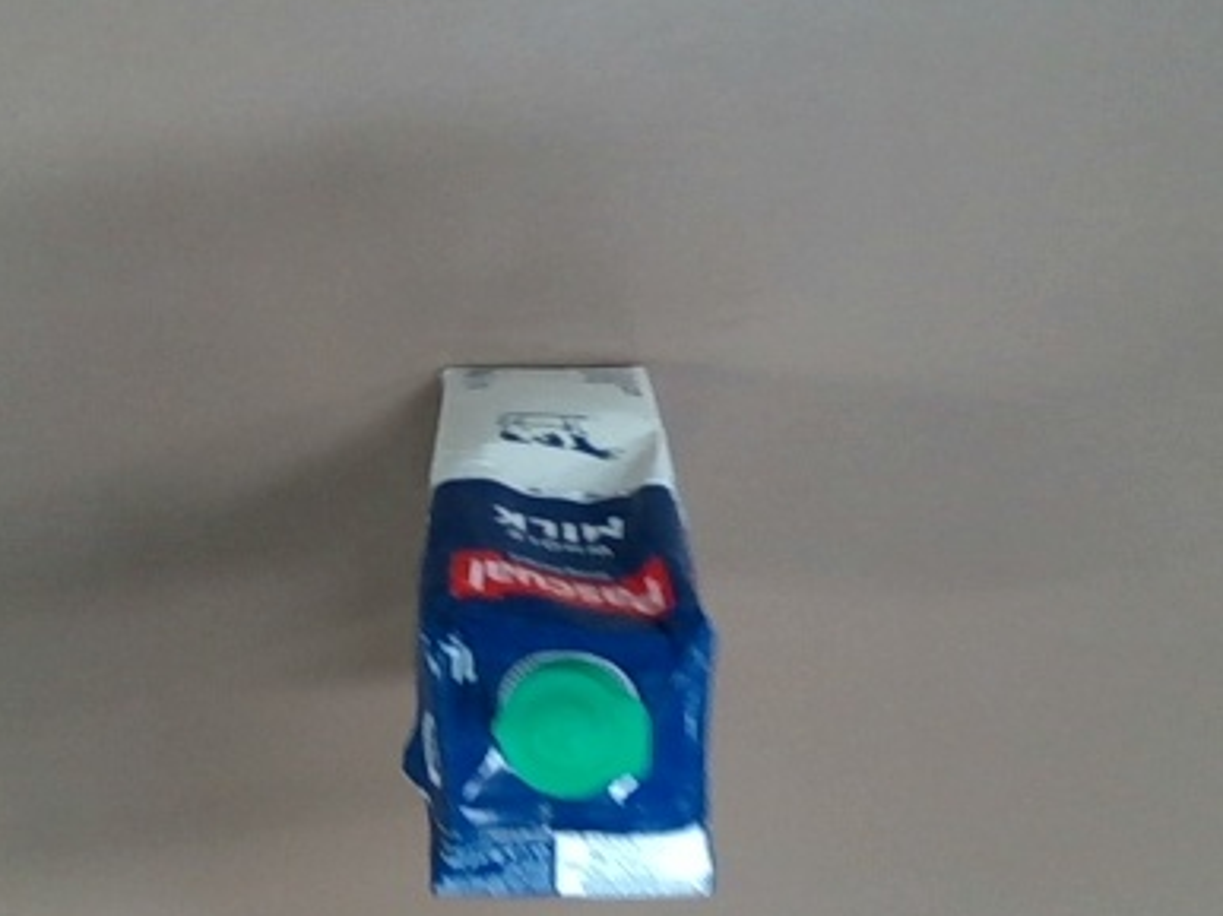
the green cap grasp width (centimetres) = 3.3
the green cap depth (from camera) (centimetres) = 27.6
